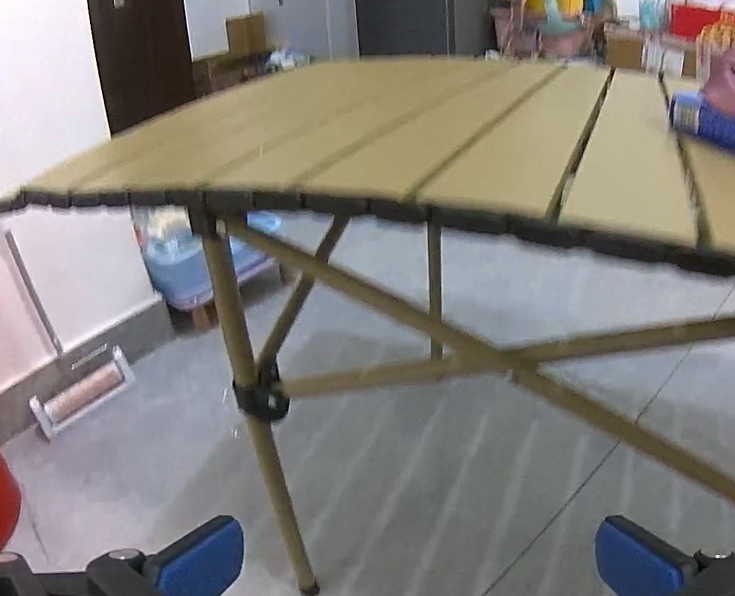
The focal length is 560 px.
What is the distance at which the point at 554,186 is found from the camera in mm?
231

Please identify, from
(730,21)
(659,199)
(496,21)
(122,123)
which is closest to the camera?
(659,199)

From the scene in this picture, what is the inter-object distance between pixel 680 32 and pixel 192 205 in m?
1.77

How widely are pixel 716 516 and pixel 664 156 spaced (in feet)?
1.87

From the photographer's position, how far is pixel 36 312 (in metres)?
0.88

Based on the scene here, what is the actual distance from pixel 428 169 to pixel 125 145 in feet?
0.96

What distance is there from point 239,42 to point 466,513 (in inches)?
130.39

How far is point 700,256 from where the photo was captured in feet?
0.57

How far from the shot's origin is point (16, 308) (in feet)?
2.78

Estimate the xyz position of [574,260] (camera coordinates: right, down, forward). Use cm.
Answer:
(47.3, -9.6, 122.1)

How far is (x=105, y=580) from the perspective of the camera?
0.08 m

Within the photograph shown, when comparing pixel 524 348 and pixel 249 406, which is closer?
pixel 524 348

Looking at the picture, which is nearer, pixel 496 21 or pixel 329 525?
pixel 329 525

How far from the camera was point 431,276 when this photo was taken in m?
0.80

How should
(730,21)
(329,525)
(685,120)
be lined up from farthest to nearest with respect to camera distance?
(730,21) → (329,525) → (685,120)

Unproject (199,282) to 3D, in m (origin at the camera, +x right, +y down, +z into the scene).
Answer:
(-0.334, -0.038, 1.077)

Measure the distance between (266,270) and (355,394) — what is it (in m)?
0.52

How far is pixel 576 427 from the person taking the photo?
770mm

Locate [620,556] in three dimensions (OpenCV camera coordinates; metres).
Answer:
(0.058, 0.058, 0.107)

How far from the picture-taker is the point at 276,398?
41.7 centimetres

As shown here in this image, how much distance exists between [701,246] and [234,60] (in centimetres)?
342.7

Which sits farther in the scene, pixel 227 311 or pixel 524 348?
pixel 227 311

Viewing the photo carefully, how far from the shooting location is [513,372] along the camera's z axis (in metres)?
0.30
